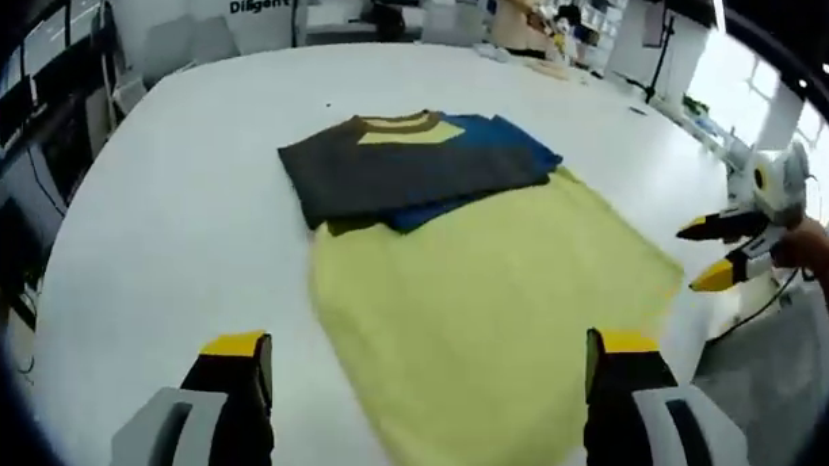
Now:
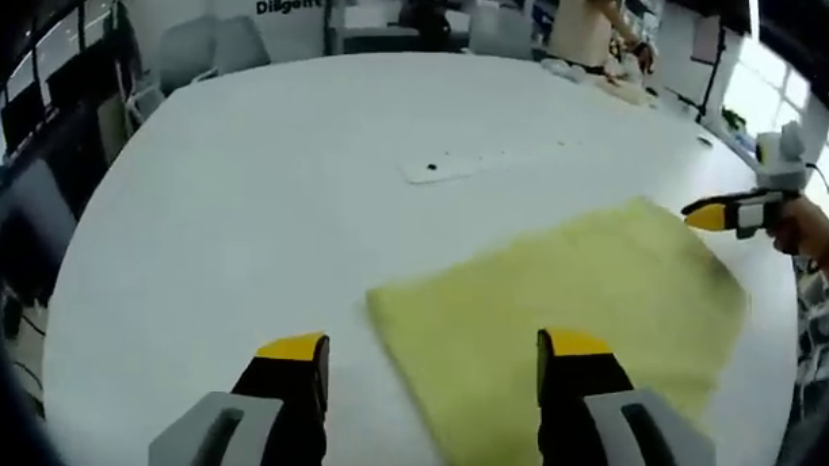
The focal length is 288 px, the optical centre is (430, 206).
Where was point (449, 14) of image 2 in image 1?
[405, 10]
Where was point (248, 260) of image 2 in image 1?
[216, 147]
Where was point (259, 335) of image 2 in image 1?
[214, 171]
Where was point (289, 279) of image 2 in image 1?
[235, 151]
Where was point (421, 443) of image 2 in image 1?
[274, 204]
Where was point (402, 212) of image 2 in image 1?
[303, 124]
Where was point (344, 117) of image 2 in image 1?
[286, 85]
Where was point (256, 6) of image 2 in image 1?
[230, 6]
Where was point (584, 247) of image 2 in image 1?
[414, 138]
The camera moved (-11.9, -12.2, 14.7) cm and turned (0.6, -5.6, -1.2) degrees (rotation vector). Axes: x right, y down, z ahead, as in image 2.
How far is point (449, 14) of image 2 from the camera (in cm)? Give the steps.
In image 1: (405, 10)
Lens distortion: too large to triangulate
Estimated depth ~ 178.5 cm
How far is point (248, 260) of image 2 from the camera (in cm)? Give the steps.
In image 1: (216, 147)
Lens distortion: too large to triangulate
Estimated depth ~ 18.1 cm
